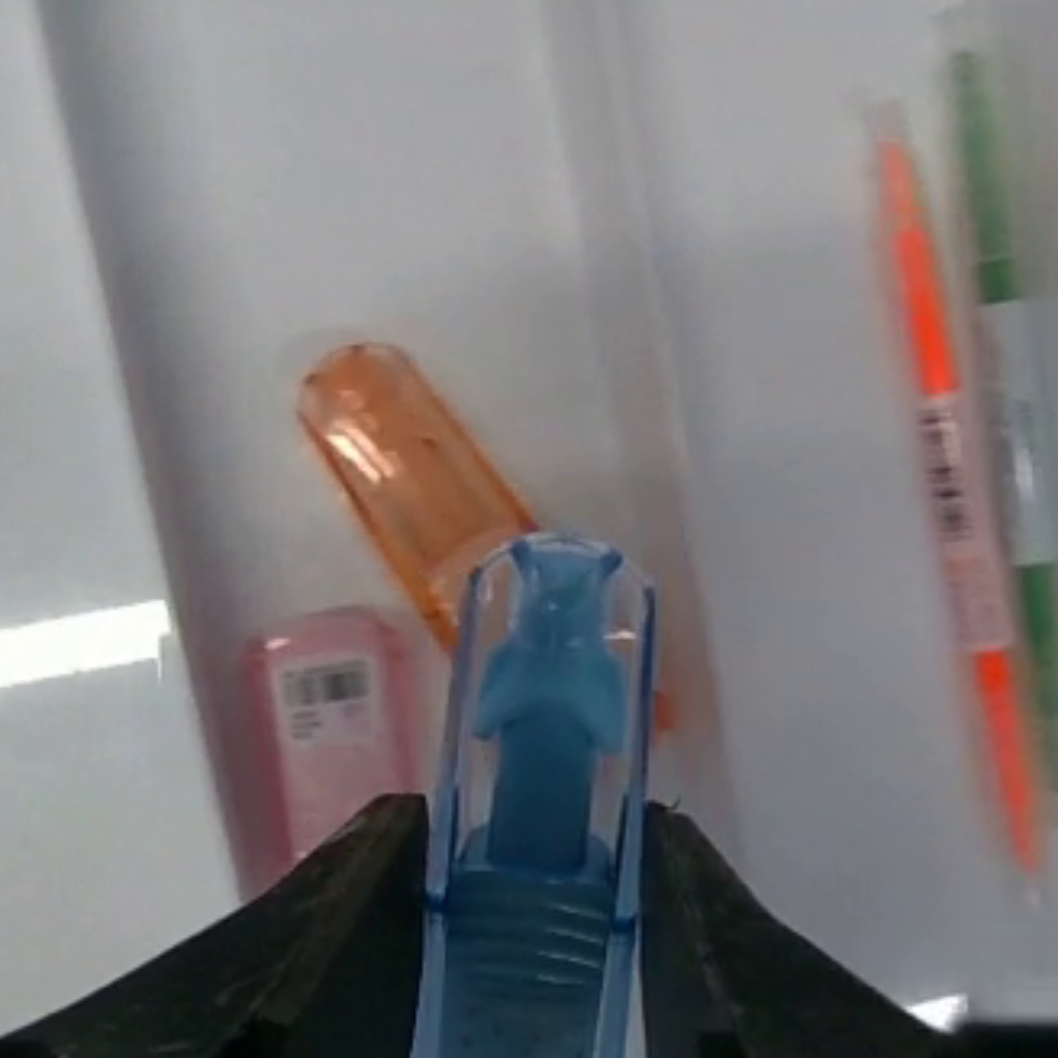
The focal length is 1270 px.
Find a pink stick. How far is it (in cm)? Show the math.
Pixel: (320, 743)
Endpoints: (256, 747), (420, 740)
Apparent size = sqrt((420 - 256)^2 + (747 - 740)^2) = 164 px
Real size: about 2.7 cm
Distance = focal length * real size / apparent size = 1270 * 2.7 / 164 = 20.9 cm
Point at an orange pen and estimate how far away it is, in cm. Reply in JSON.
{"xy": [940, 420], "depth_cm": 23.4}
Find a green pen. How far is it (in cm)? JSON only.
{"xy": [1004, 324], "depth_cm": 23.4}
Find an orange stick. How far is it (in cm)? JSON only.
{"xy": [411, 479], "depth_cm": 20.7}
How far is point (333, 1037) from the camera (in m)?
0.097
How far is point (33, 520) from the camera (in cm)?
20.6
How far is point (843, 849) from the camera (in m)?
0.243
